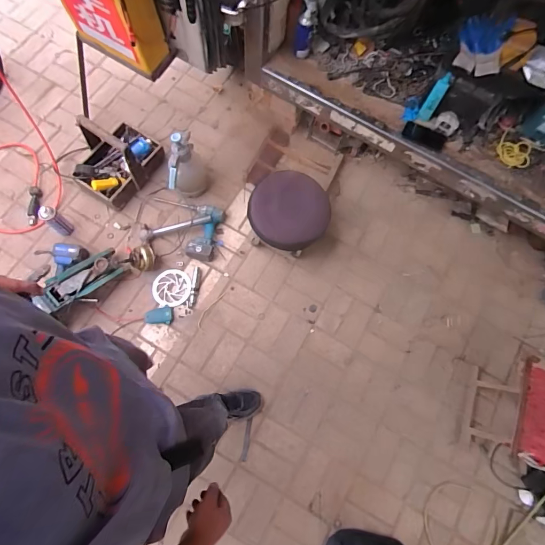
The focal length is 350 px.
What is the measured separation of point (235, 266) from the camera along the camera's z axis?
4.838 ft

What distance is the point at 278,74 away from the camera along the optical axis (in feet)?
4.659

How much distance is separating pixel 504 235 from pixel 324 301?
2.899 feet

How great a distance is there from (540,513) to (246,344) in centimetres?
121.0

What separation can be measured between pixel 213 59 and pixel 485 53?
935mm

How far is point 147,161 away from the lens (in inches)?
59.86

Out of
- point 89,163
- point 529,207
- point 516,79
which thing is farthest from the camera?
point 89,163

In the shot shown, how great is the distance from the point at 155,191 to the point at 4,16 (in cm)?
129.6

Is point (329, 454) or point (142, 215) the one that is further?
point (142, 215)

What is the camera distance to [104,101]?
1716 mm

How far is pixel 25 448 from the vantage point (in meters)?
0.240

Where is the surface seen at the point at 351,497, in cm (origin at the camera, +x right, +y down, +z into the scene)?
(28.8, 81.7, 127.0)

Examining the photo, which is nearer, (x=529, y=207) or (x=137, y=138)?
(x=529, y=207)

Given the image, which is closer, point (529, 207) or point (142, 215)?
point (529, 207)

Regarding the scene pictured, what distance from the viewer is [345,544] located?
117.3cm

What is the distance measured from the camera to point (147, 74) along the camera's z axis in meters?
1.332

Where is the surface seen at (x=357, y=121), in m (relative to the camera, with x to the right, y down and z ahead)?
(0.339, -0.603, 1.393)

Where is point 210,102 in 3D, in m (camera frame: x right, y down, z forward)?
(-0.305, -0.840, 1.728)

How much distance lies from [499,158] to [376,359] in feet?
2.939

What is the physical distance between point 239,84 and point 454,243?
1277 millimetres

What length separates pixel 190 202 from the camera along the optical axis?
60.52 inches

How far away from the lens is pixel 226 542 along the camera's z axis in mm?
1174

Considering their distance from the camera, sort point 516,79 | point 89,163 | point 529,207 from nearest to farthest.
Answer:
1. point 516,79
2. point 529,207
3. point 89,163
